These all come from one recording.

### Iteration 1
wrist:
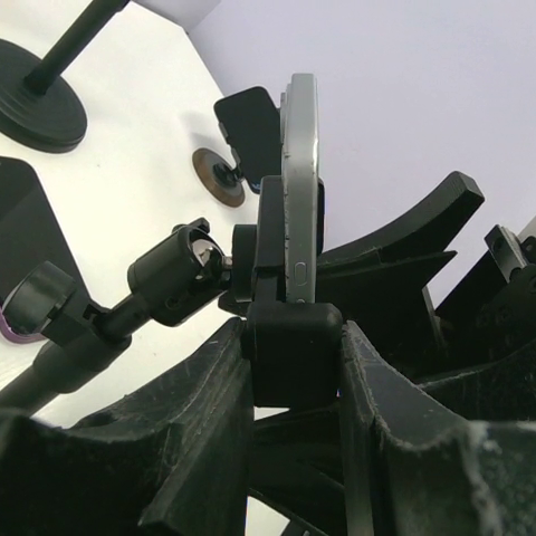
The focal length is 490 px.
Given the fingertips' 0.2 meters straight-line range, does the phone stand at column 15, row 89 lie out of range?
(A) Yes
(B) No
A


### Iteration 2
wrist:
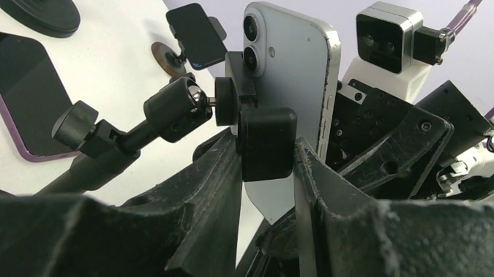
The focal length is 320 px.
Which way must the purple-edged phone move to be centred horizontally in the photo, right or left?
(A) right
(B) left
A

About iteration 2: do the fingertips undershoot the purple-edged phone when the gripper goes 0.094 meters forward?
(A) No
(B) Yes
B

